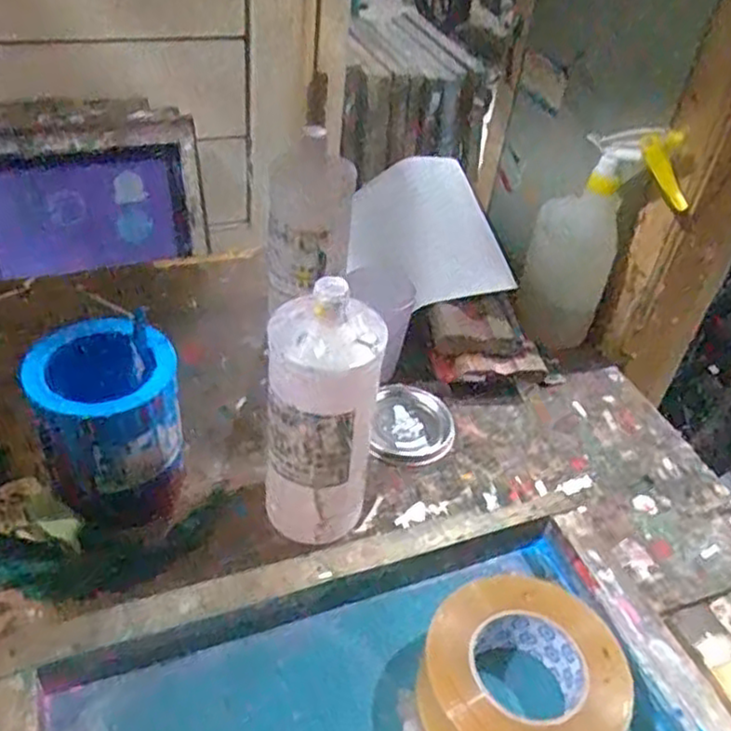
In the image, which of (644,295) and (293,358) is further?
(644,295)

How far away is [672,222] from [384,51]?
1.243 metres

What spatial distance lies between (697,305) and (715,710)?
0.440m

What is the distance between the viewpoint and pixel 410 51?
170.4cm

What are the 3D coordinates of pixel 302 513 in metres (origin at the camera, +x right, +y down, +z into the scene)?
(-0.057, 0.135, 0.663)

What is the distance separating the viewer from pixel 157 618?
50.3 centimetres

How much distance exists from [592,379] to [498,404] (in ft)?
0.395

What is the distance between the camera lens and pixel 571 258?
0.756 metres

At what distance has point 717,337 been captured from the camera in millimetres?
1204

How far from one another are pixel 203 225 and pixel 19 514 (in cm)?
105.5

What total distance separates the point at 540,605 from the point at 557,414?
266 mm

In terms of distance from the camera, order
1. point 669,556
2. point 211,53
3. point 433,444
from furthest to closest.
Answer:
point 211,53 → point 433,444 → point 669,556

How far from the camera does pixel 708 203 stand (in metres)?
0.698

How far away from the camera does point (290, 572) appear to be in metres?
0.538

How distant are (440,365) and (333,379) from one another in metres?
0.271

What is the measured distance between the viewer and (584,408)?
29.99 inches

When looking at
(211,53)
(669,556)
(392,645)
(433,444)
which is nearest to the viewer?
(392,645)

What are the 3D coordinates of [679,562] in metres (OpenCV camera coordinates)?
(0.271, 0.170, 0.630)

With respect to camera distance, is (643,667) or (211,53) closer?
(643,667)

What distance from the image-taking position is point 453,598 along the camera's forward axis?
527 millimetres

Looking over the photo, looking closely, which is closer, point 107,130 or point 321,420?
point 321,420

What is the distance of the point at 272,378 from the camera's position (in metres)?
0.515

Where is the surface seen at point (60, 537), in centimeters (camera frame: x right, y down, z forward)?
(-23.7, 13.4, 56.7)
